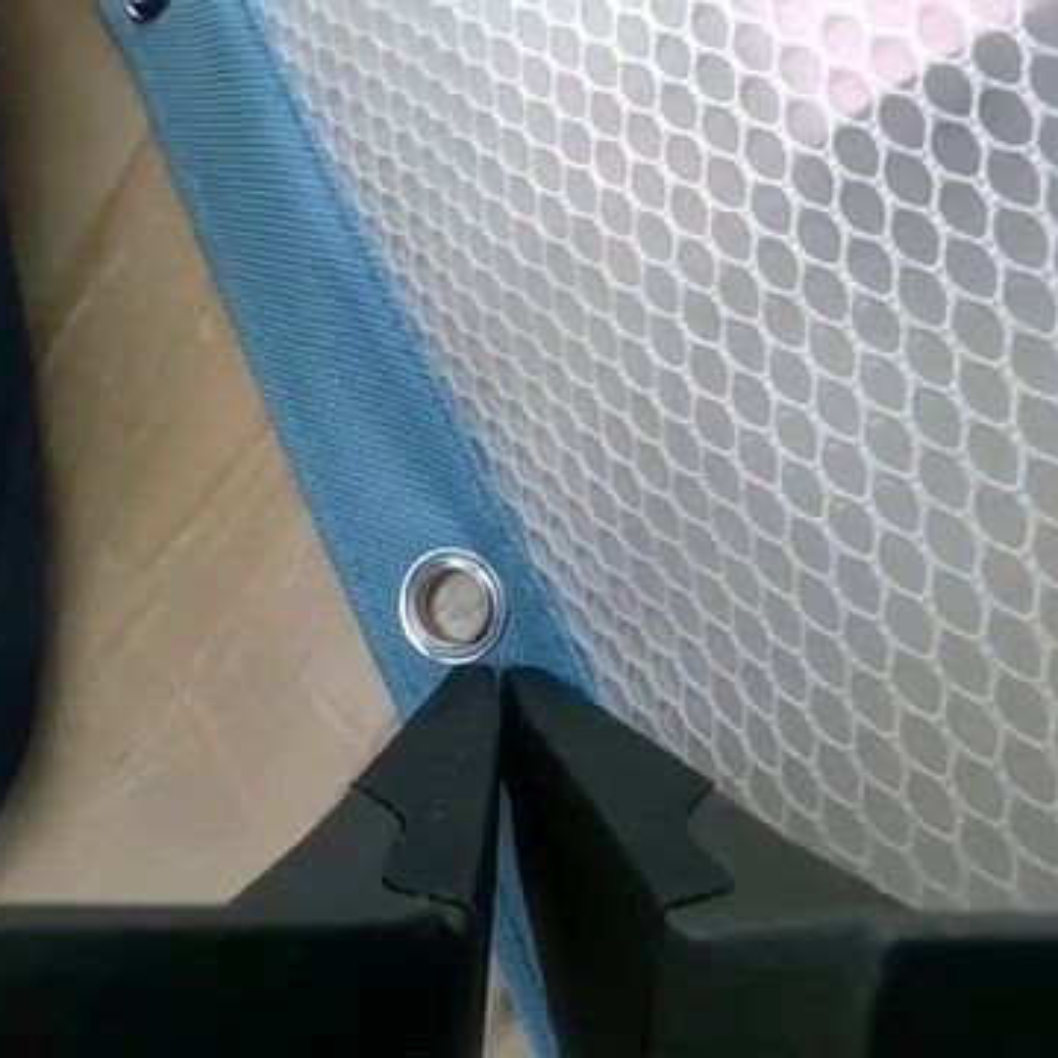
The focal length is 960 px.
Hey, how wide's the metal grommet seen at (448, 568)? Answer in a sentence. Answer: It's about 13 millimetres across.
